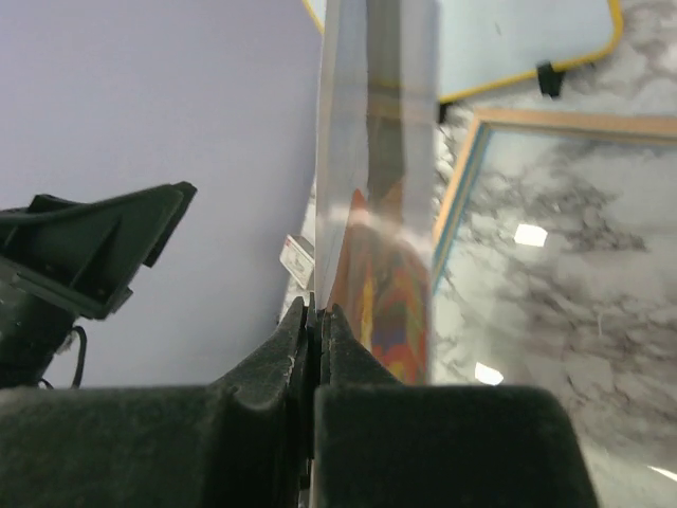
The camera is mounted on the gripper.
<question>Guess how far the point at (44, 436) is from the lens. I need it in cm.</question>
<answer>3.2 centimetres</answer>
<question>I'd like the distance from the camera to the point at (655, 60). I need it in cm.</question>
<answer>36.4 centimetres</answer>
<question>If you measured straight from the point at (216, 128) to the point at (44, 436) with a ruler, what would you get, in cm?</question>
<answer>73.9 centimetres</answer>
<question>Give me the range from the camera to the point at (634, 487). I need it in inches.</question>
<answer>13.3 inches</answer>
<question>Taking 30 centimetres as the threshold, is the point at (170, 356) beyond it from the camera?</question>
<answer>Yes</answer>
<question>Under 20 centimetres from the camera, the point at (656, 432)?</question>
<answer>No</answer>
